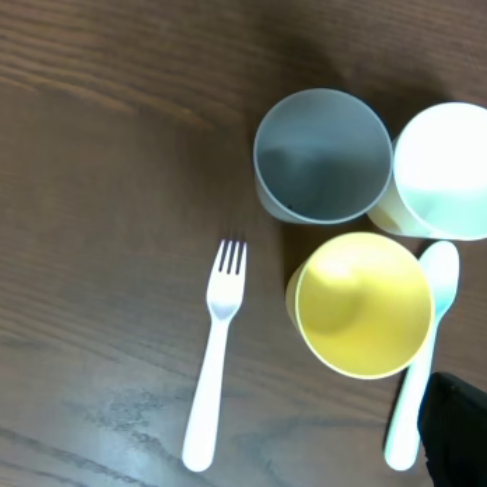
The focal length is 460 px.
Question: Which thirds line could the grey cup reach without crossing the centre of the frame: right or left?
(1) right
(2) left
Answer: 1

Question: Suppose a sheet of paper hides the photo's left half. Would most of the grey cup be hidden?
(1) no
(2) yes
Answer: 1

